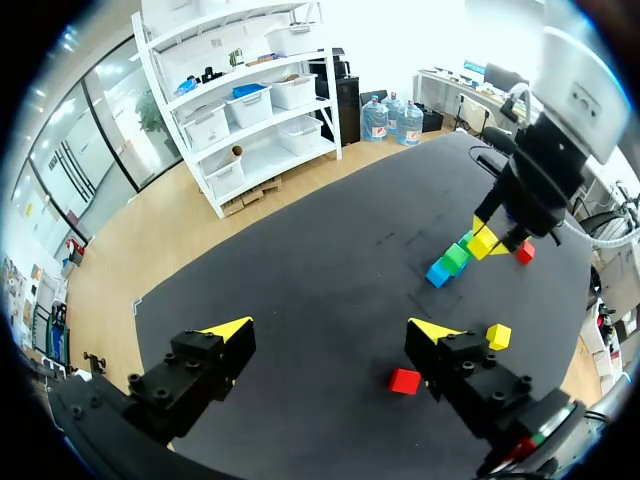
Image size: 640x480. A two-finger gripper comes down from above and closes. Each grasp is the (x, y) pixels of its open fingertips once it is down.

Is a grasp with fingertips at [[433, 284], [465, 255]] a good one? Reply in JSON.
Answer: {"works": false, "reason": "blocked"}

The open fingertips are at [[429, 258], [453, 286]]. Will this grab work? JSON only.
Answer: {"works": true}

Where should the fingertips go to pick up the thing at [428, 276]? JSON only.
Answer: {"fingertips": [[446, 245], [453, 288]]}

